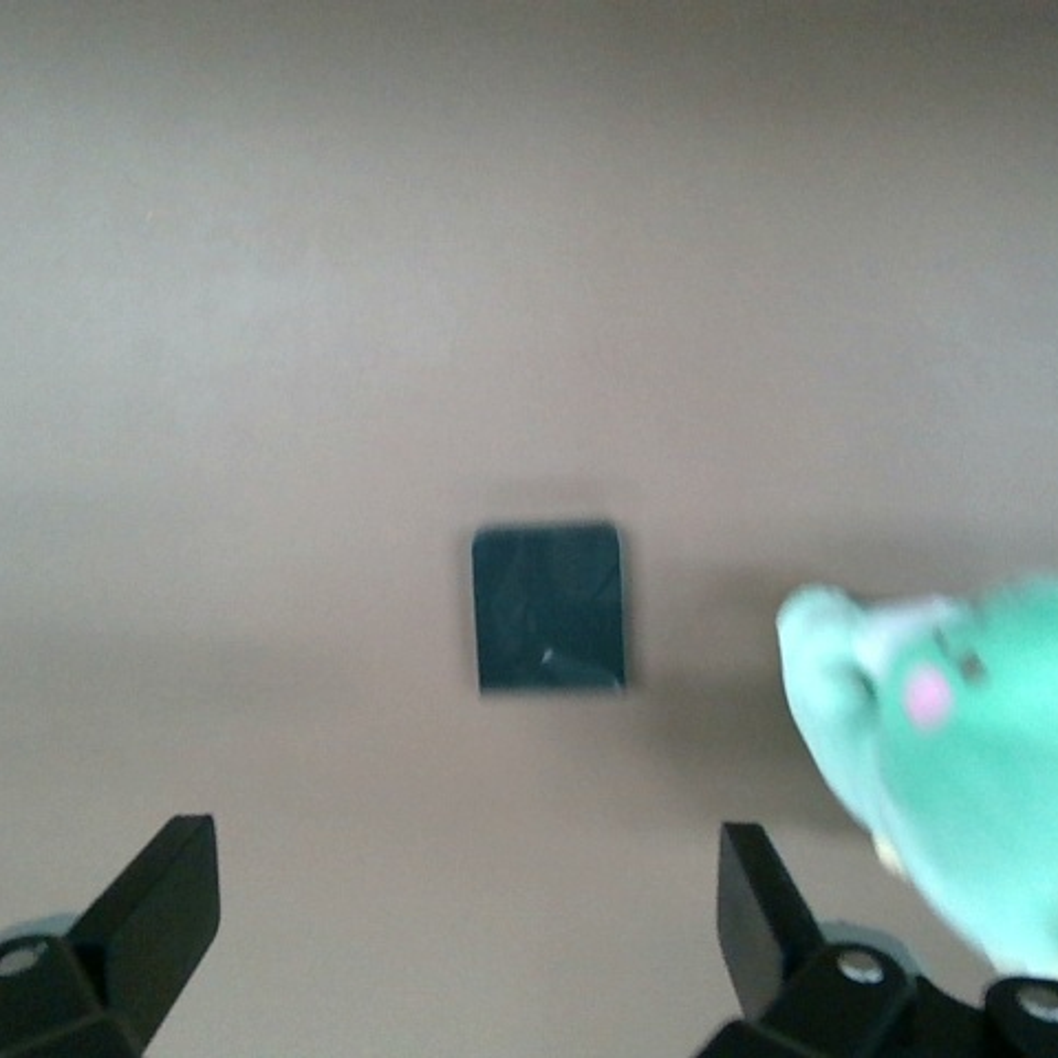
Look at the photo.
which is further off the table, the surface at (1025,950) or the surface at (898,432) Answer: surface at (1025,950)
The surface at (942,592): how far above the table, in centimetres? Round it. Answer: 0
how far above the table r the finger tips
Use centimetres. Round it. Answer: 26
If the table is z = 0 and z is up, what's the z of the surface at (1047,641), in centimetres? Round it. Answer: 15
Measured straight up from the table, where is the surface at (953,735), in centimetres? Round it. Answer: 15
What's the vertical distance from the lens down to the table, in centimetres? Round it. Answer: 41
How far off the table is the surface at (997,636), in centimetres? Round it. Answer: 14
